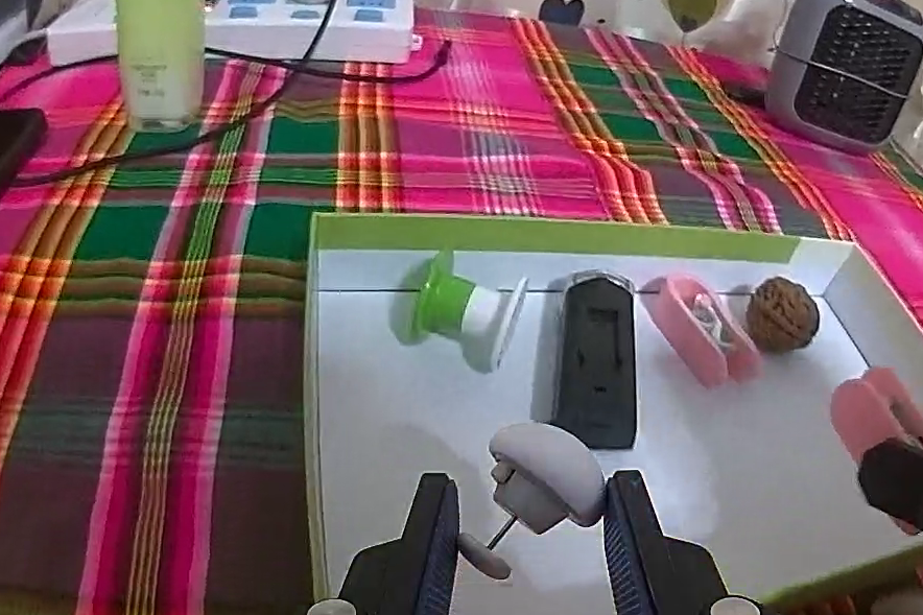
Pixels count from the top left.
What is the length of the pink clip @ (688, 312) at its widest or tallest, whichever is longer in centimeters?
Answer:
5.0 centimeters.
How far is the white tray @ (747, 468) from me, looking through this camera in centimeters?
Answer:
21.1 centimeters.
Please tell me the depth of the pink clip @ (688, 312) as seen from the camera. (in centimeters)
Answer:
23.6 centimeters.
